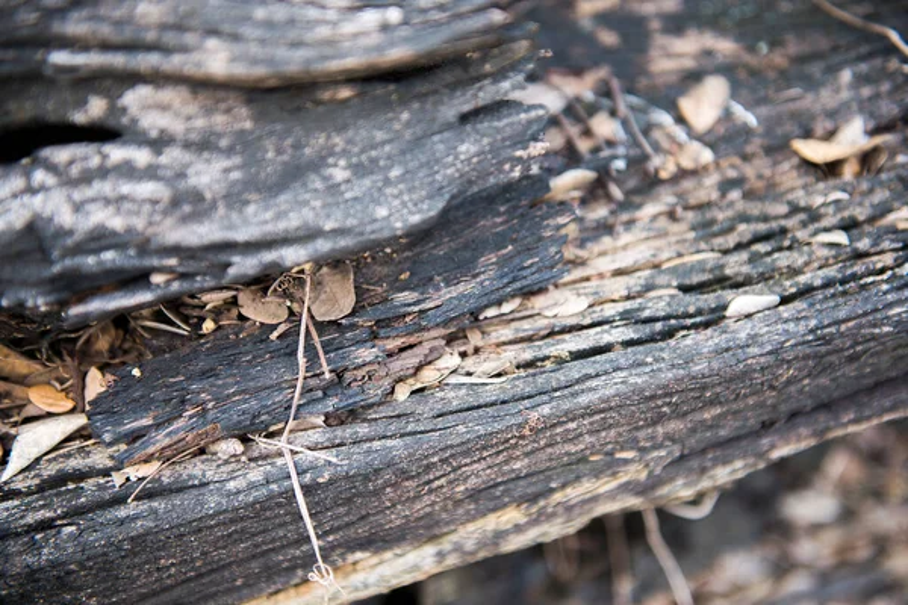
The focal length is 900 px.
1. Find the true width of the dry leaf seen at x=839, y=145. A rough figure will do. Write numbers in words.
Two centimetres.
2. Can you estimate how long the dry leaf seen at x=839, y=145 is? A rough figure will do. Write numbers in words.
Four centimetres.
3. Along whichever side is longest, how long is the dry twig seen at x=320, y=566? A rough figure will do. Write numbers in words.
Thirteen centimetres.
